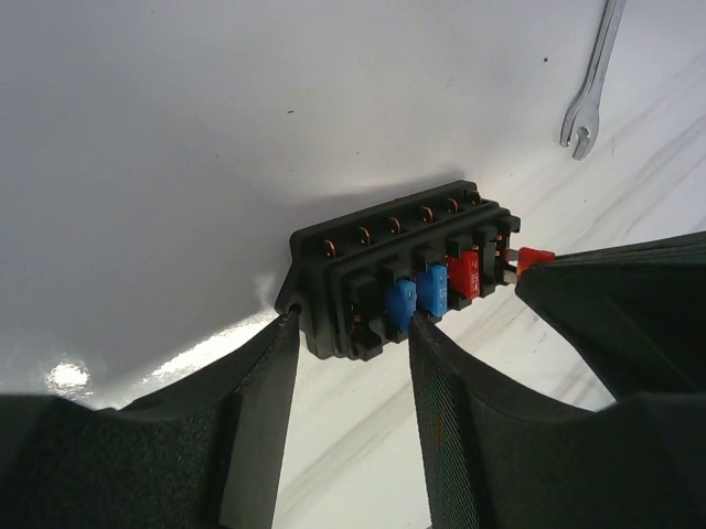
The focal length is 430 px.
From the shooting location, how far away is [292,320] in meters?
0.138

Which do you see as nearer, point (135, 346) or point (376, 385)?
point (135, 346)

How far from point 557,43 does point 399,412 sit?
0.205 m

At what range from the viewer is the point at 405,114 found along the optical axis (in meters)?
0.172

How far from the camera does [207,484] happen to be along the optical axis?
6.7 cm

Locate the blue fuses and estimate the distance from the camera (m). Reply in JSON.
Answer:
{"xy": [431, 291], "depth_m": 0.157}

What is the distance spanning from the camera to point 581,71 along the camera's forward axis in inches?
9.31

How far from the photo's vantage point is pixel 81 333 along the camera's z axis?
0.124m

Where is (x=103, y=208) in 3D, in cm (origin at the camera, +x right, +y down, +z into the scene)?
(-6.9, -1.6, 11.9)

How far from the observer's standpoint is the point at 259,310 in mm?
157

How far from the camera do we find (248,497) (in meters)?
0.088

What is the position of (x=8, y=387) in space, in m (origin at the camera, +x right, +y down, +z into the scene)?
(-0.094, 0.033, 0.117)

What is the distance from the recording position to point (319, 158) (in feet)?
0.508

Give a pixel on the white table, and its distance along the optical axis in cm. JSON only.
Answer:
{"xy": [166, 132], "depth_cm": 12.3}

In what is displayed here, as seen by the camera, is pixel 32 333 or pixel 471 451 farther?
pixel 32 333

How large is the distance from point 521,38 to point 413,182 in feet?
0.294

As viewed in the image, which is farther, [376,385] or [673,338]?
[376,385]

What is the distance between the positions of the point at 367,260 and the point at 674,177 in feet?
1.120

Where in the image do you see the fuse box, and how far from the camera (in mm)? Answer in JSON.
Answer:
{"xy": [403, 237], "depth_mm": 162}

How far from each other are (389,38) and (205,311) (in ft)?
0.389
